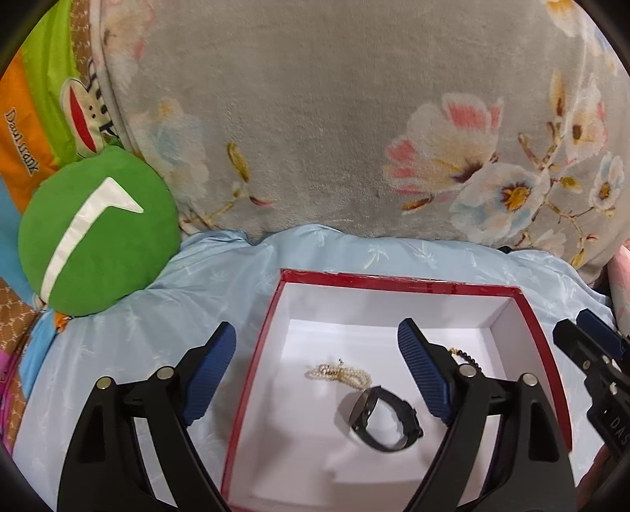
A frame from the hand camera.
the black watch seen at (383,420) camera distance ... 210 millimetres.
depth reading for the surface at (278,345) ... 262 millimetres.
est. distance the surface at (130,122) to the grey floral blanket seen at (334,117) ... 359 millimetres.
deeper object, the surface at (393,202) vs the grey floral blanket seen at (334,117) ... The surface at (393,202).
distance the red-rimmed white box seen at (402,284) to the black watch seen at (383,420) ... 157 millimetres.
